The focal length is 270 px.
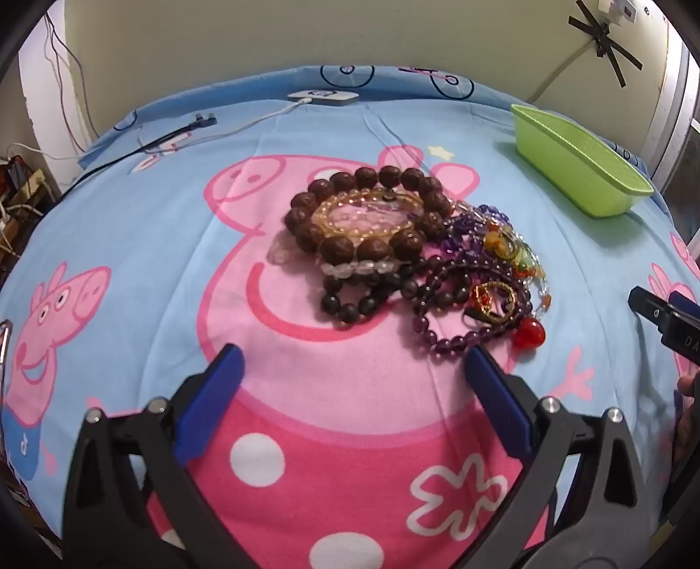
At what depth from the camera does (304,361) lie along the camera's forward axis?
0.306 feet

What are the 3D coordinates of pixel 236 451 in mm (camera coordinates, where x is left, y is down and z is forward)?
(40, 59, 71)

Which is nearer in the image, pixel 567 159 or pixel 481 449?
pixel 481 449

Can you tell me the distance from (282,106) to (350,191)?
0.251 meters

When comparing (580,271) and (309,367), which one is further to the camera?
(580,271)

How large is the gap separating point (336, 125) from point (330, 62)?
0.190 m

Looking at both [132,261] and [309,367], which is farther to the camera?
[132,261]

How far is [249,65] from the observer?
30.7 cm

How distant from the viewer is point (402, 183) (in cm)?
14.4

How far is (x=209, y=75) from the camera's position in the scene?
30.9 centimetres

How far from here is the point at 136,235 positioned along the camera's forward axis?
140 mm

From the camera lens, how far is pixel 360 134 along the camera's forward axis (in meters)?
0.223

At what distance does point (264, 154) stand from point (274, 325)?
162 mm

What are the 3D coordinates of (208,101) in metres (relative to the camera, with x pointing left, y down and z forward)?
(0.236, -0.286, 0.323)

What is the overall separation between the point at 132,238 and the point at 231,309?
111 mm

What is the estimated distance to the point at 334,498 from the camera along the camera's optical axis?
63 mm

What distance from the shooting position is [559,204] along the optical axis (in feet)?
0.539
